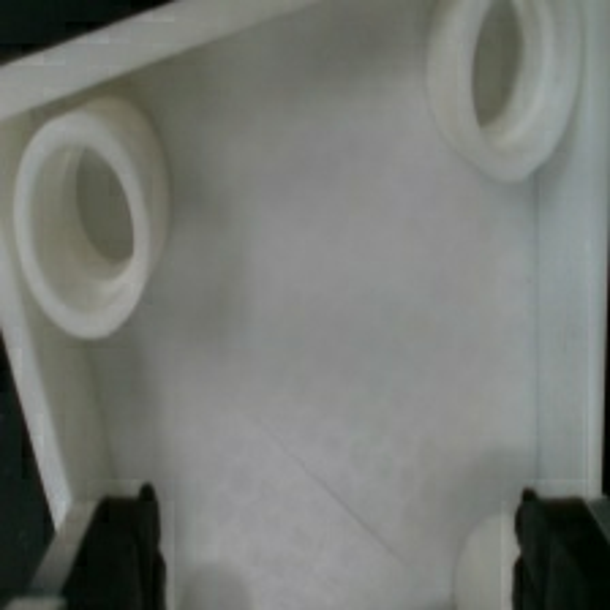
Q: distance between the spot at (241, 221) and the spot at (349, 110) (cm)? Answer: 4.0 cm
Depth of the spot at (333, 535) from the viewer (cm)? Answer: 16.4 cm
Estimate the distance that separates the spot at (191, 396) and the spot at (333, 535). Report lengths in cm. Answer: 6.1 cm
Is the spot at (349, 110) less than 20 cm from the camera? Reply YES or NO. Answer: YES
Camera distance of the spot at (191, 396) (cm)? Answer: 14.8 cm
